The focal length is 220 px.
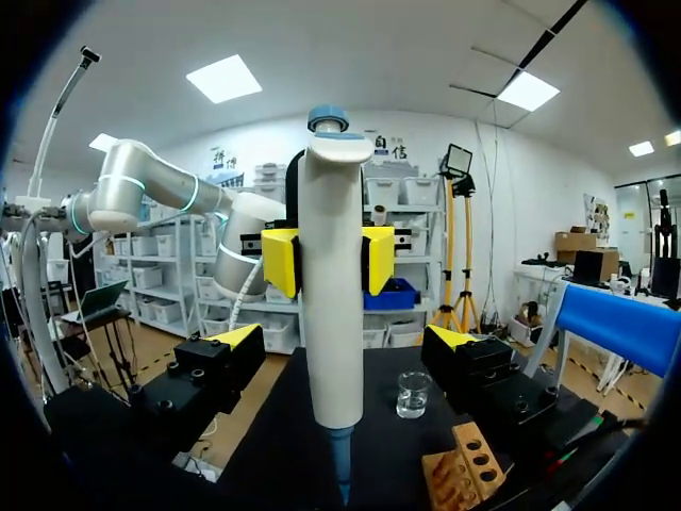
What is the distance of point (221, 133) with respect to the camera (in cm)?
236.8

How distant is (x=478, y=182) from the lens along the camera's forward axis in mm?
2204

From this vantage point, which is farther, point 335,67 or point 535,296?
point 535,296

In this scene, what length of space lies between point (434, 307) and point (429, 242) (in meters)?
0.662

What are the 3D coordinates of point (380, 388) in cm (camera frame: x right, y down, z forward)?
(8.2, 32.4, 44.7)

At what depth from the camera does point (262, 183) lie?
185.7cm

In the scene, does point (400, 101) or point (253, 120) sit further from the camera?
point (253, 120)

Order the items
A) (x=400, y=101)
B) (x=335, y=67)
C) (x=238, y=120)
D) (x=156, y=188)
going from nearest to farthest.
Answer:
(x=156, y=188), (x=335, y=67), (x=400, y=101), (x=238, y=120)

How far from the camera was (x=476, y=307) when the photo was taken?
222.2cm

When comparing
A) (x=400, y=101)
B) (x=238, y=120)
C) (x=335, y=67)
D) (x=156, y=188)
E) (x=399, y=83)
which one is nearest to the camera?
(x=156, y=188)

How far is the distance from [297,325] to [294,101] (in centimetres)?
237.0

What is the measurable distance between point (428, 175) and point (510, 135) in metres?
1.548

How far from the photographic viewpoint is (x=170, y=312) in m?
2.074

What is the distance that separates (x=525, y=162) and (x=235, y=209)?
3.405 meters

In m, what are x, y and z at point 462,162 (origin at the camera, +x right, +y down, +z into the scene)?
(0.944, -0.698, 1.539)

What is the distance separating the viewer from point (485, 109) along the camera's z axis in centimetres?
187.5

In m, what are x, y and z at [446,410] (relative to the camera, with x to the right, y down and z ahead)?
(0.204, 0.326, 0.332)

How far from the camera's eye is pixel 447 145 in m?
2.221

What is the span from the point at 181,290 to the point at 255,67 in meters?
2.295

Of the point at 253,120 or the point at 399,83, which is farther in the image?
the point at 253,120

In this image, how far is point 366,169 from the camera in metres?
2.276

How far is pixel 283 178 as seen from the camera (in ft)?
6.195

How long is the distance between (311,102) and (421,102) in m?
1.239
